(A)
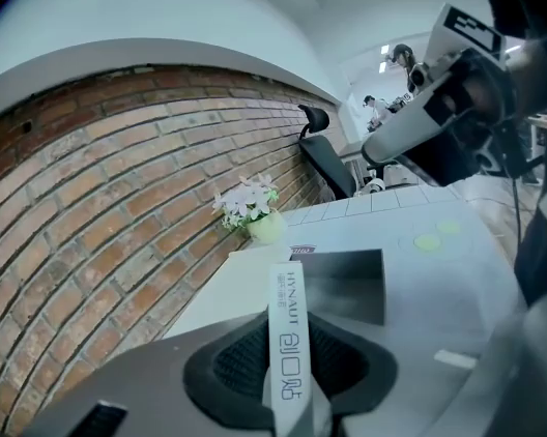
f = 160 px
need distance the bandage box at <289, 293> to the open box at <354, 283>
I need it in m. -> 0.164 m.
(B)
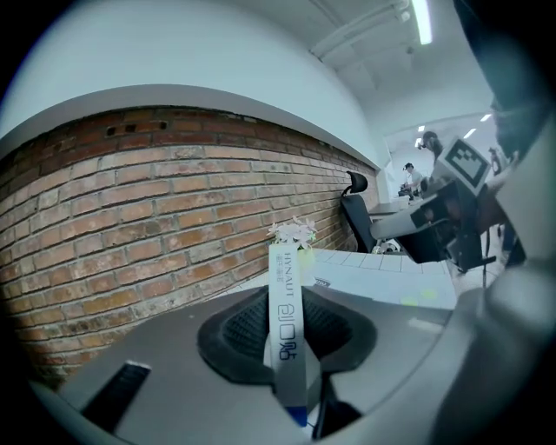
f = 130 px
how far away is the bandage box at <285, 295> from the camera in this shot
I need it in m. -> 0.083 m.
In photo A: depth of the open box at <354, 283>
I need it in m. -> 0.200 m.
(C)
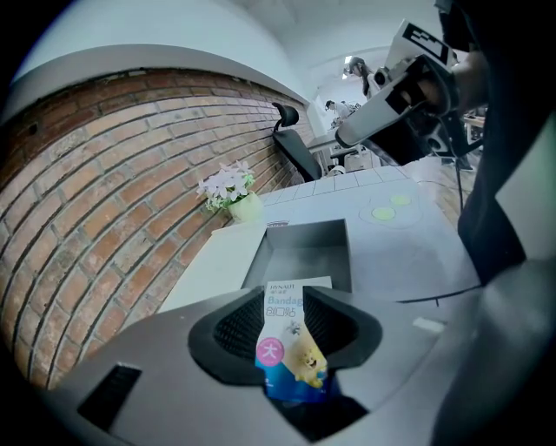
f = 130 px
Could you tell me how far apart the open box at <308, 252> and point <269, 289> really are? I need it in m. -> 0.092 m.
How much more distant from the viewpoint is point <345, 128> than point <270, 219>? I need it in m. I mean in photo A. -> 1.809 m.
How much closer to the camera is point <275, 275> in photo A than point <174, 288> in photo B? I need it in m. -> 0.232 m.
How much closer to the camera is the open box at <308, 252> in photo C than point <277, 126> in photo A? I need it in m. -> 0.588 m.
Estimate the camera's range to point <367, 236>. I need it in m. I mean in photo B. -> 0.886 m.
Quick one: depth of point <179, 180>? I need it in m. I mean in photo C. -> 0.349 m.
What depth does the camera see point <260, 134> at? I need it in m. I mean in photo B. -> 0.566 m.
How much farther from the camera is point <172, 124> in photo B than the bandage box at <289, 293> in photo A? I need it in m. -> 0.238 m.
